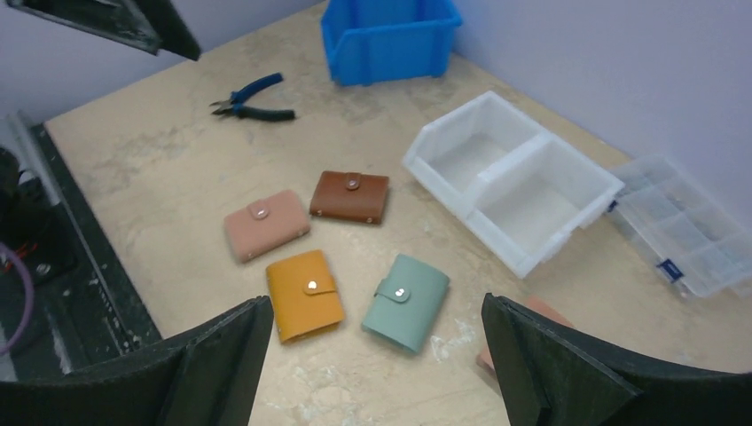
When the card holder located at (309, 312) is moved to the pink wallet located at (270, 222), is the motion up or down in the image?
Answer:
up
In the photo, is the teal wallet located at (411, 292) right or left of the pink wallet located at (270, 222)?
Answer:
right
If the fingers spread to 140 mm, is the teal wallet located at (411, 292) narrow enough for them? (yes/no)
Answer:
yes
